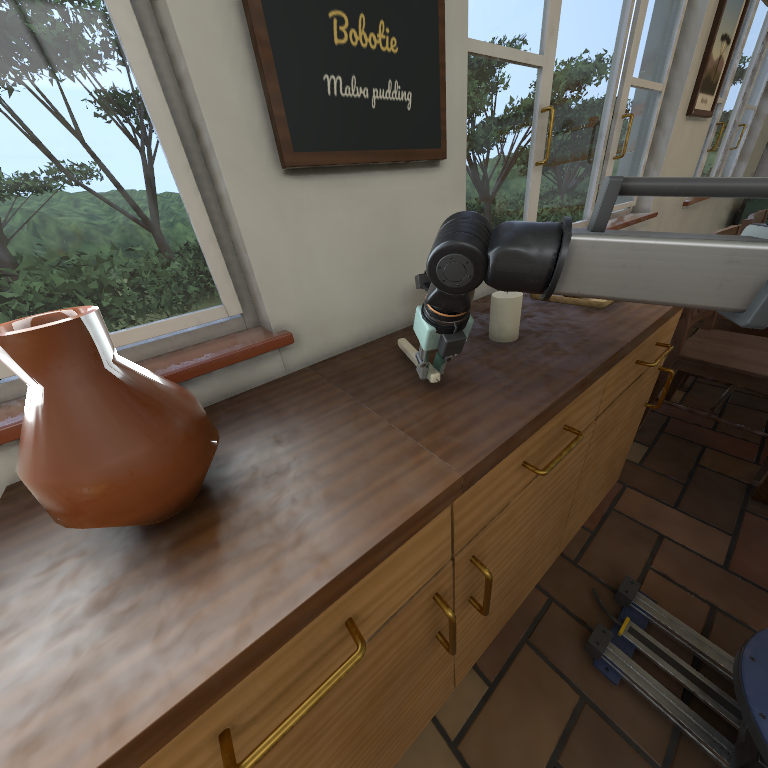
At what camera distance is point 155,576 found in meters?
0.304

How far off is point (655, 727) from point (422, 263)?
1292 millimetres

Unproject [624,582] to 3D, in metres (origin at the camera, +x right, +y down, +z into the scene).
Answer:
(0.761, 0.628, 0.954)

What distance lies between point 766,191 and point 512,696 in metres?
1.150

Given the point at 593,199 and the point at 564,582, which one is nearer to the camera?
the point at 564,582

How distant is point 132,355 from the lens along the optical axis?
56.5 centimetres

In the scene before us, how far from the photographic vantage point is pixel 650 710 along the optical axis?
2.502 feet

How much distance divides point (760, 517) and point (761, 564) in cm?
23.2

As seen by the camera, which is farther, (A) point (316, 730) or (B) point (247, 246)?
(B) point (247, 246)

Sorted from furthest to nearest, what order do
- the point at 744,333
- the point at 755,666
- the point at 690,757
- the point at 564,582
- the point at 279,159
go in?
the point at 744,333 → the point at 564,582 → the point at 690,757 → the point at 755,666 → the point at 279,159

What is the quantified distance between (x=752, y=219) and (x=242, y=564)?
2.344 metres

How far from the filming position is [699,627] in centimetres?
88.8

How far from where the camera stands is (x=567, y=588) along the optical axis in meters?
1.013

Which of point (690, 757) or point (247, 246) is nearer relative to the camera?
point (247, 246)

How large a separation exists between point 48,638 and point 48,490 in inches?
5.10

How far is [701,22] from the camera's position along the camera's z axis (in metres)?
1.273

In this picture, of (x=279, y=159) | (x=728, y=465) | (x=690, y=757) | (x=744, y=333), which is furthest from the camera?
(x=744, y=333)

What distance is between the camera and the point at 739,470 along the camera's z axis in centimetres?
131.7

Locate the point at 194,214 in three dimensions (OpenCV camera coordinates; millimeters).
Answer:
(-336, -300, 534)

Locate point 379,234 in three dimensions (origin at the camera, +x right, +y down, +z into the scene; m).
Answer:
(-0.010, -0.344, 0.694)

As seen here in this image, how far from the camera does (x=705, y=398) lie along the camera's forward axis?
1.745m

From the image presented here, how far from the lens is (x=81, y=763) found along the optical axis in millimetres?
199

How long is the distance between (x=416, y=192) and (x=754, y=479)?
180.2 cm
